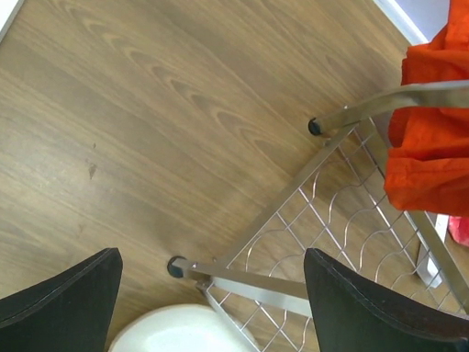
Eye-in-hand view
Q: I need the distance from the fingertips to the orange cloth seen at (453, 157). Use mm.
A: About 314 mm.
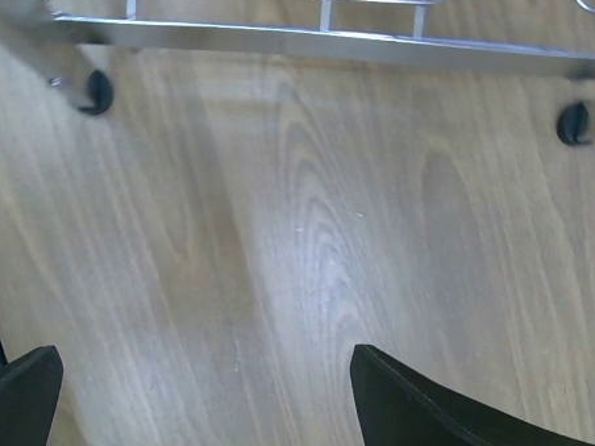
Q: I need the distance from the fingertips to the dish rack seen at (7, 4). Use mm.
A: About 113 mm.
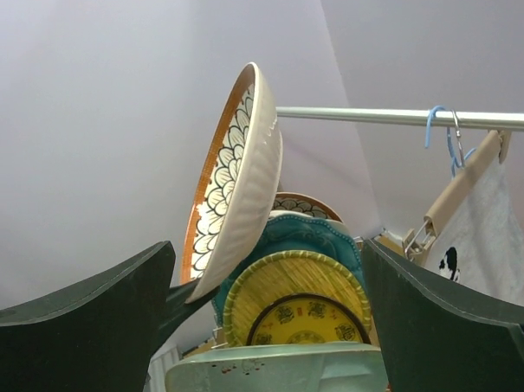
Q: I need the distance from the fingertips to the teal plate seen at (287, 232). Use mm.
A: About 273 mm.
